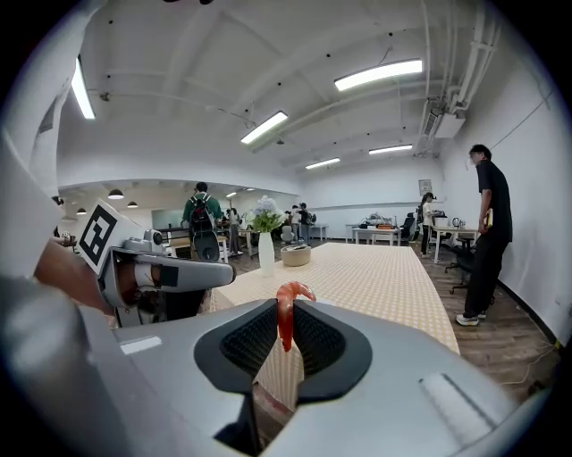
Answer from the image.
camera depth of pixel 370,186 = 4.47 m
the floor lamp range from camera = not in the image
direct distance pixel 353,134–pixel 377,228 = 2.97 m
